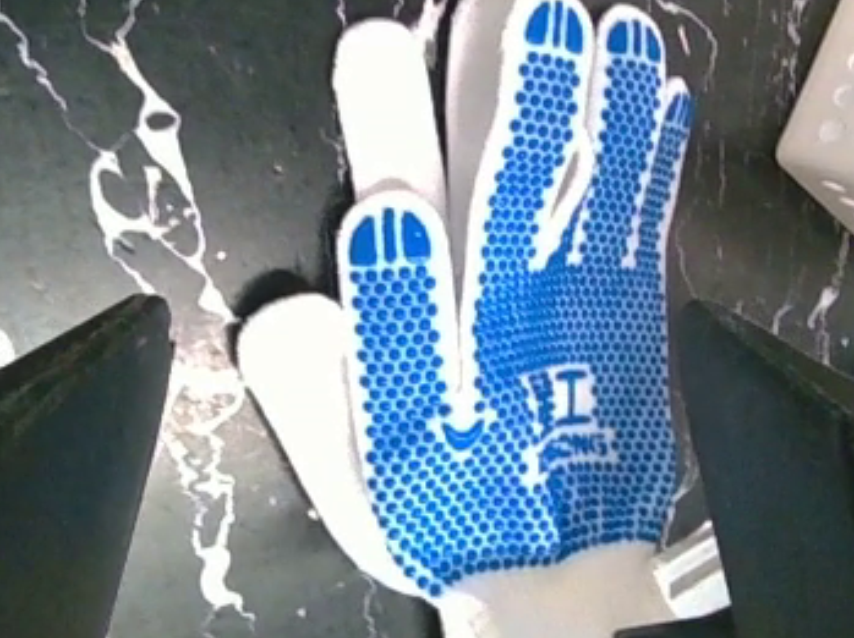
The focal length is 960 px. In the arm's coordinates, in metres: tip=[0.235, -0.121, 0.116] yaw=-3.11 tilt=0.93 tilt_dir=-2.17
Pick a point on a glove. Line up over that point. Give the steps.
Glove: at (519, 451)
Where the gripper would land: (157, 216)
Gap right in the image ≈ 0.094 m
Gap up in the image ≈ -0.075 m
Image right, in the arm's axes = (cos(yaw), sin(yaw)) = (cos(-3.11), sin(-3.11)) = (-1.000, -0.032)
Image up, in the arm's axes = (-sin(yaw), cos(yaw)) = (0.032, -1.000)
Move = gap right · image right + gap up · image up = 0.094 · (-1.000, -0.032) + (-0.075) · (0.032, -1.000) = (-0.096, 0.072) m
New position = tip + move = (0.235, -0.121) + (-0.096, 0.072) = (0.139, -0.049) m
Distance to move = √((-0.096)² + 0.072²) = 0.120 m
Lined up already (within 0.02 m)? 0.120 ≥ 0.02, so no
